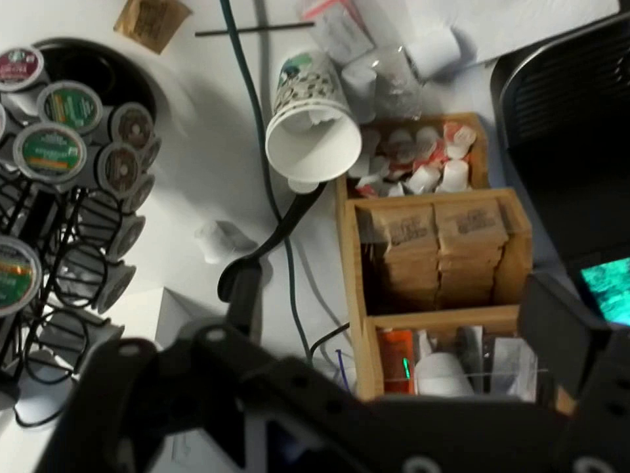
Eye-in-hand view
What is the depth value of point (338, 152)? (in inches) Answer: 18.4 in
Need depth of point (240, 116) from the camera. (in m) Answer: 0.556 m
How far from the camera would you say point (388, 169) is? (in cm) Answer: 57.6 cm
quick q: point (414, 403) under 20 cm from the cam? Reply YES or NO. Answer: YES
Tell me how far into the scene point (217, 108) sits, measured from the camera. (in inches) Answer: 21.5 in
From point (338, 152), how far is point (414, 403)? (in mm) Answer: 388 mm
